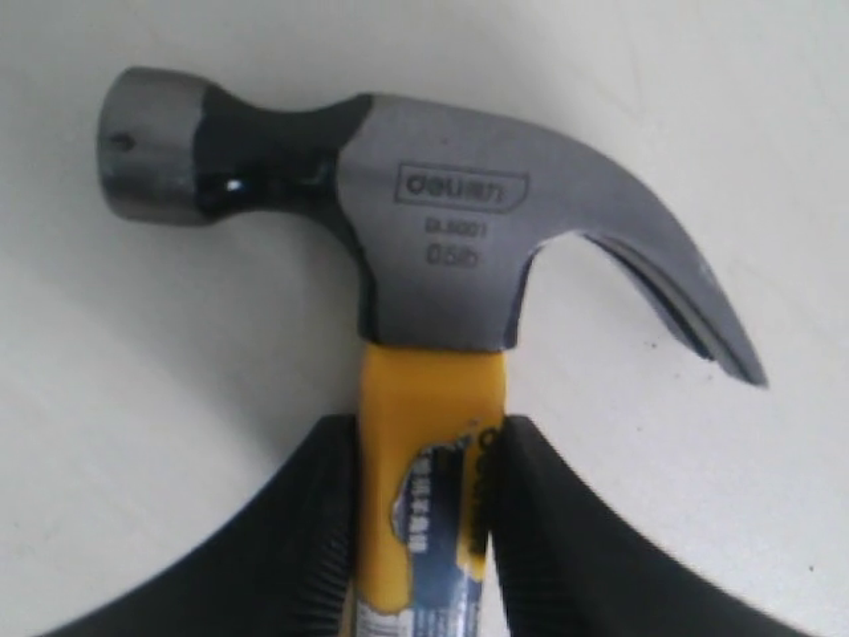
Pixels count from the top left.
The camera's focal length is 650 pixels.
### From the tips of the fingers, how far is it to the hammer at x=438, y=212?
About 4.9 centimeters from the hammer at x=438, y=212.

